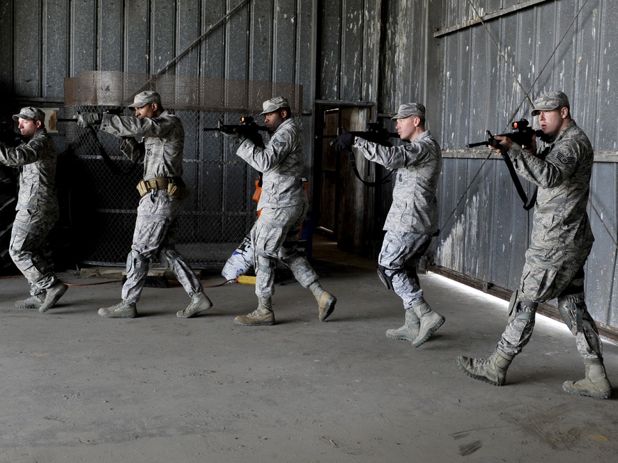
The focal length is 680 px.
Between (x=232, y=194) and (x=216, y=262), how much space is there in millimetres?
1230

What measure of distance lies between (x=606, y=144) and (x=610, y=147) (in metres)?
0.06

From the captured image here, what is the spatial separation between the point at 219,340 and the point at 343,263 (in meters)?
4.39

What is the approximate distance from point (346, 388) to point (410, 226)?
1484 millimetres

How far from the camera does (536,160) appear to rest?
414cm

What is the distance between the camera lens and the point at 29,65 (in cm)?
907

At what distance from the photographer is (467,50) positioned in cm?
818

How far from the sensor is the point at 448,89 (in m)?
8.65

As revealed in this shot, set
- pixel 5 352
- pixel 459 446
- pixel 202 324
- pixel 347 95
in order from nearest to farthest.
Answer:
pixel 459 446 → pixel 5 352 → pixel 202 324 → pixel 347 95

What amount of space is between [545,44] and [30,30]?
652 centimetres

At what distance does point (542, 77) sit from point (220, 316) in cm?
391

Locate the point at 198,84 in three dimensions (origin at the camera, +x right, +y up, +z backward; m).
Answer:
(-1.39, 1.84, -8.49)

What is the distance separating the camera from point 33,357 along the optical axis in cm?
495

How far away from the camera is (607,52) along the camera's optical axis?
587 centimetres

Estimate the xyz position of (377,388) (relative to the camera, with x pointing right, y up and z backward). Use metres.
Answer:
(0.45, -1.04, -4.48)

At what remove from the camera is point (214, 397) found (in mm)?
4227

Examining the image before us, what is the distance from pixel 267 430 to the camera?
3754mm

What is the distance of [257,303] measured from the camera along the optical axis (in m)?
6.98

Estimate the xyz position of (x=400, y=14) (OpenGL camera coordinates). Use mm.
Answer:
(1319, 3109, -9751)

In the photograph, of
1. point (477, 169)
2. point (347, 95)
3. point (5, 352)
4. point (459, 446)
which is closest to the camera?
point (459, 446)

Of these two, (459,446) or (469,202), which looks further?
(469,202)

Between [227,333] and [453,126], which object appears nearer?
[227,333]
